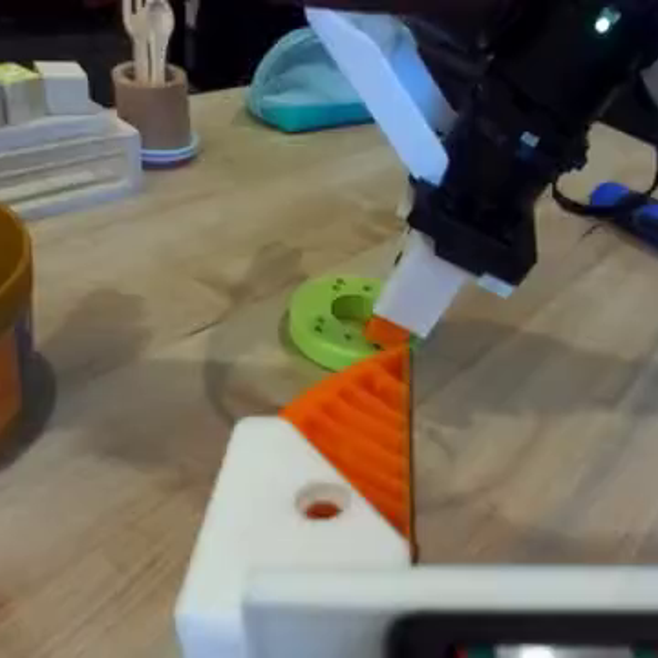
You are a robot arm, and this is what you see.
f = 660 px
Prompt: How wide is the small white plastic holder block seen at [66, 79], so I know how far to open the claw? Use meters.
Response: 0.032 m

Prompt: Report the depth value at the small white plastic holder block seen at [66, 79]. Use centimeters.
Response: 48.6 cm

